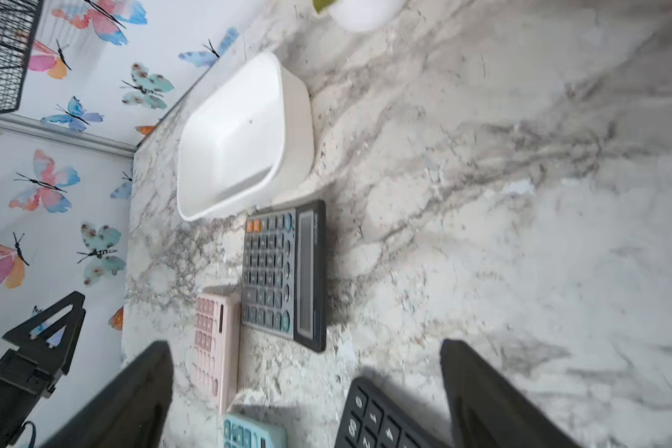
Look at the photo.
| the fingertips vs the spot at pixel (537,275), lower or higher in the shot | lower |
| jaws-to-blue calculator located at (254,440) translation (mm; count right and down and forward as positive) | -48, 290, 124 |
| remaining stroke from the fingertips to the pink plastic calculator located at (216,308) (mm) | 245 |
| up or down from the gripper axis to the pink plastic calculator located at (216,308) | down |
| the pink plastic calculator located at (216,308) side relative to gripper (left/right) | left |
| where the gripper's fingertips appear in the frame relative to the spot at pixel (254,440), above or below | above |
